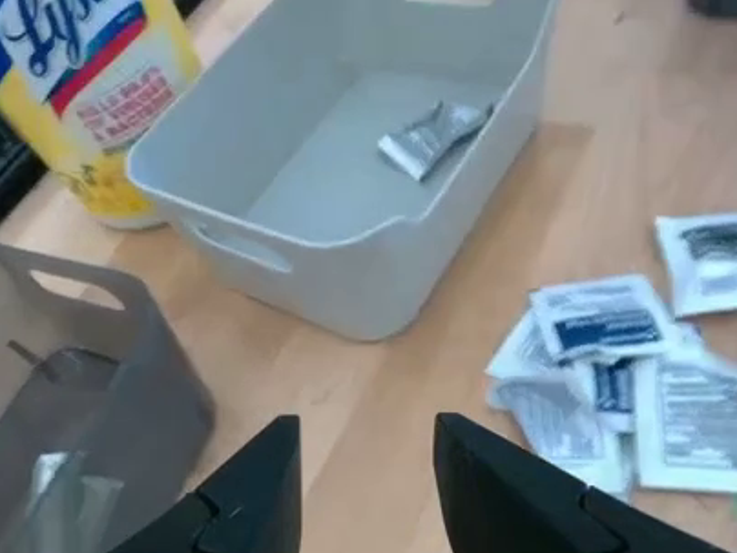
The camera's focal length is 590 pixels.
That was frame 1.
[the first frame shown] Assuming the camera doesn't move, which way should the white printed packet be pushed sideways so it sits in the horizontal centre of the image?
left
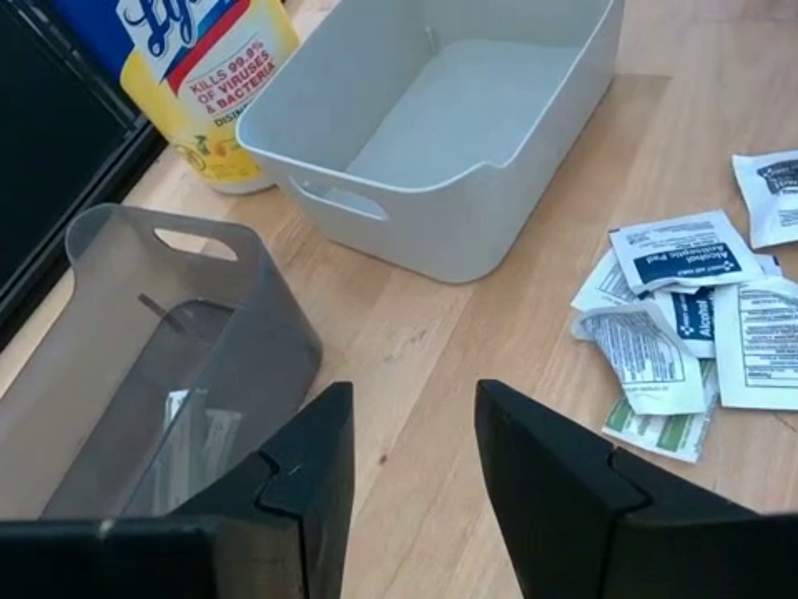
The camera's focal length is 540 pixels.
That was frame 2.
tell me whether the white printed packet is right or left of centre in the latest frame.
right
